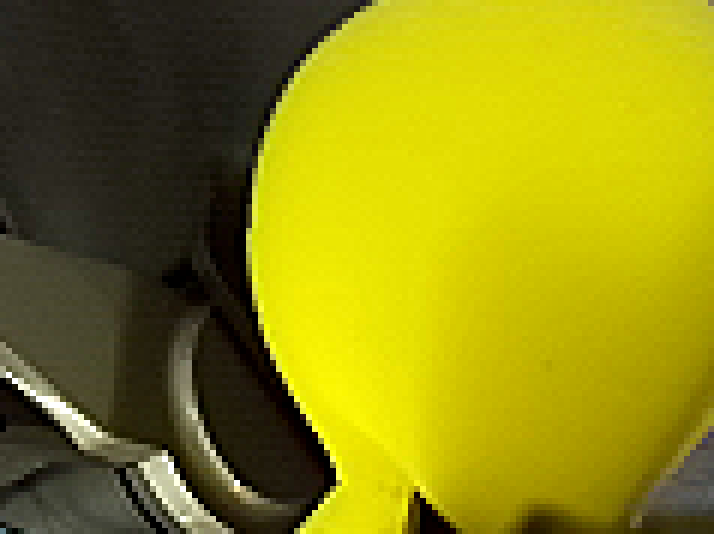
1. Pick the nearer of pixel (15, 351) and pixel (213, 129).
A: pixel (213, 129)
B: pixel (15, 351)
B: pixel (15, 351)
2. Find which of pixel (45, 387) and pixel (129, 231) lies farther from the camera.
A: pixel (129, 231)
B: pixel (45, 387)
A: pixel (129, 231)
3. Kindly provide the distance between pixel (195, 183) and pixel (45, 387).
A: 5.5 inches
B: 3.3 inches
A: 5.5 inches
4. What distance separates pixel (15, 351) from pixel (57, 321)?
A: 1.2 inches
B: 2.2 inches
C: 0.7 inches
C: 0.7 inches
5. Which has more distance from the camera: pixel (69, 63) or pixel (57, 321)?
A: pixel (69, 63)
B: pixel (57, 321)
A: pixel (69, 63)
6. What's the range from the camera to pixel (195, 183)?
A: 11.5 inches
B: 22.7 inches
A: 11.5 inches
